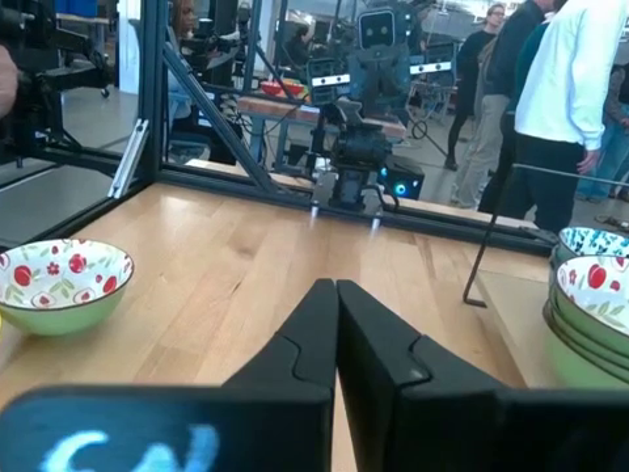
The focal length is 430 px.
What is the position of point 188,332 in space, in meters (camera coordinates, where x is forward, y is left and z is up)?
(0.398, 0.120, -0.091)

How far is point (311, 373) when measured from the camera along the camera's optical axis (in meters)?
0.062

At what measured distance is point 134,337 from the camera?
37.7cm

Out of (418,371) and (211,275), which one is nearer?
(418,371)

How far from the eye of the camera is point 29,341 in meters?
0.348

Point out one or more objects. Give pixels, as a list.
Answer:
- patterned bowl (608,245)

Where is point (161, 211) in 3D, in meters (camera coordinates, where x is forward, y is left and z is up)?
(0.651, 0.237, 0.038)

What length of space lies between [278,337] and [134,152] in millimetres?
707

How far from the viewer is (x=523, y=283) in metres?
0.532

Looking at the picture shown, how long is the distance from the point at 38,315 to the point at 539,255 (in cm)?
73.6

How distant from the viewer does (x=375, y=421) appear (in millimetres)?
74

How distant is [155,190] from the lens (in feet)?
2.375

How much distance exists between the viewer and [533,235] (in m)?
0.792

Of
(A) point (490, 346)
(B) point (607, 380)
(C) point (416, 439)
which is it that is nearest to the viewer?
(C) point (416, 439)

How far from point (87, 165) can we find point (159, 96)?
0.197 metres

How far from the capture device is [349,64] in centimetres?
55.5

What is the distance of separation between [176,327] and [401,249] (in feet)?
1.255

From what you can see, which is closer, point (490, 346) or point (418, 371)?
point (418, 371)
